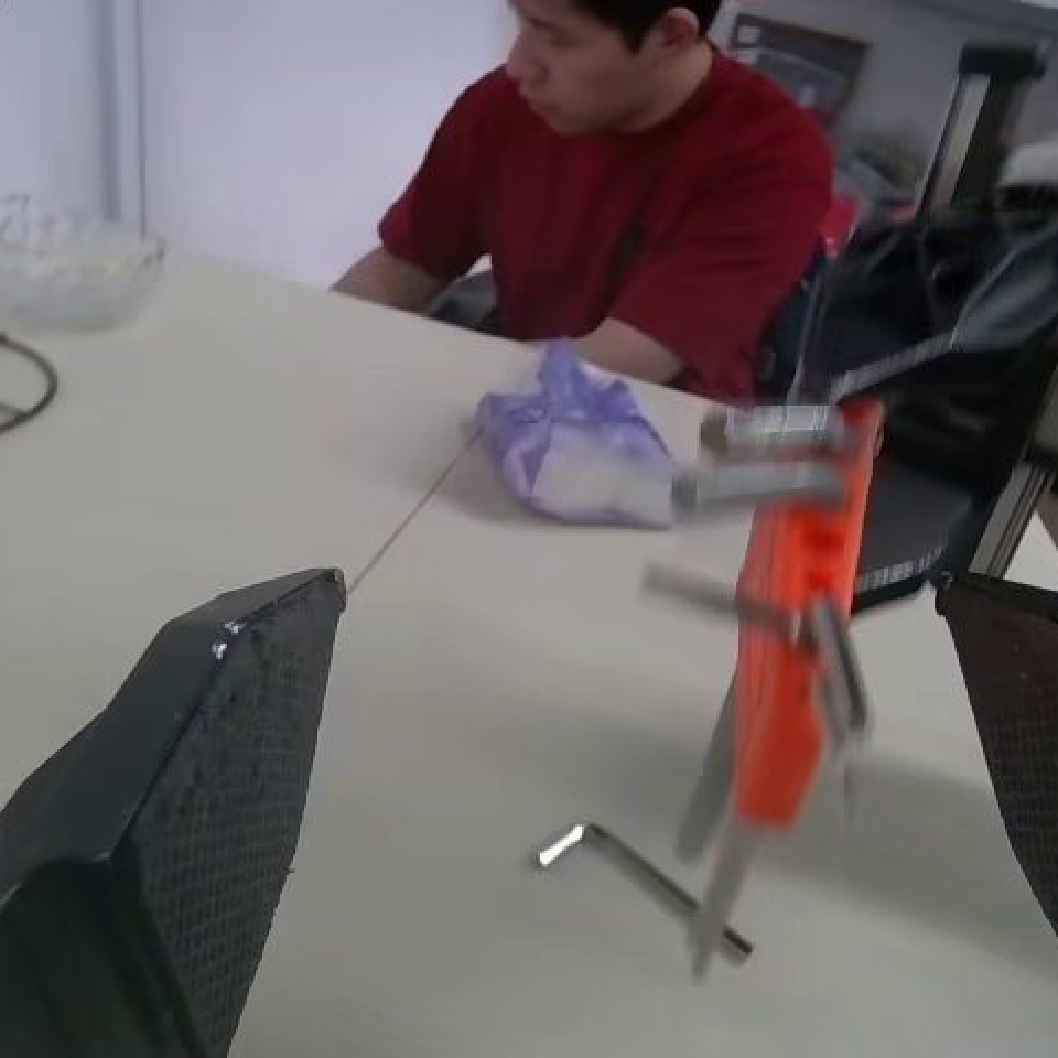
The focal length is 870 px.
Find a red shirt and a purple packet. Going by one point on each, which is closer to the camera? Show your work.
Red shirt: pixel (618, 186), depth ≈ 85.1 cm
Purple packet: pixel (574, 437), depth ≈ 44.7 cm
Depths: 44.7 < 85.1
Closer: purple packet
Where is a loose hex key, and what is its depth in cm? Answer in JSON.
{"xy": [633, 867], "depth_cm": 27.9}
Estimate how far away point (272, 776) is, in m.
0.08
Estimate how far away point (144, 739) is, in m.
0.06
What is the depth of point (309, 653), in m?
0.09
